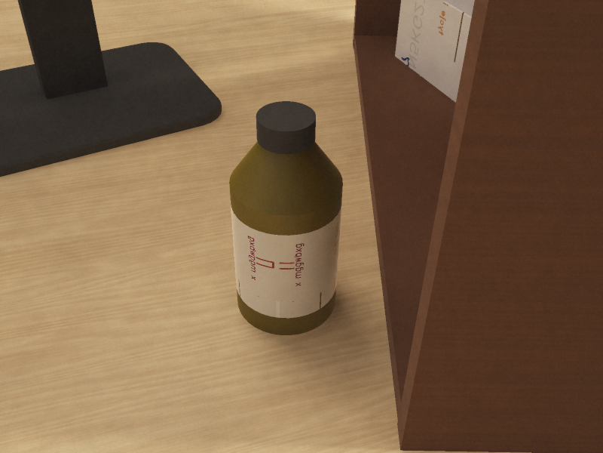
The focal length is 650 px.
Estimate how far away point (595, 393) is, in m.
0.297
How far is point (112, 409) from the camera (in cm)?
34.5
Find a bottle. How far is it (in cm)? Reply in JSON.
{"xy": [286, 223], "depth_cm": 33.2}
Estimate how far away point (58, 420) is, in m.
0.339
